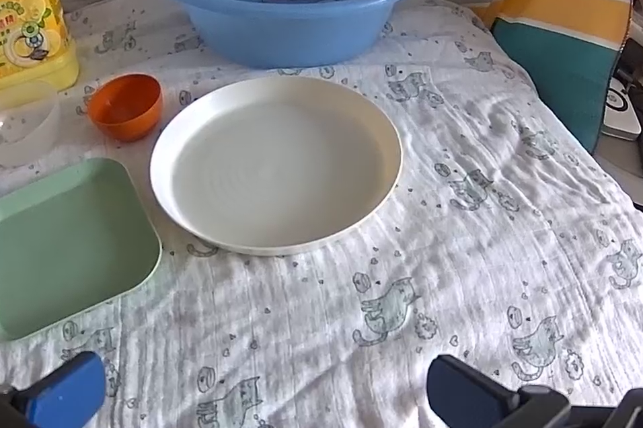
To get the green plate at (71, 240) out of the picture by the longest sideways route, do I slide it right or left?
right

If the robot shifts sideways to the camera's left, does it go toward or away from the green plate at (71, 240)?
toward

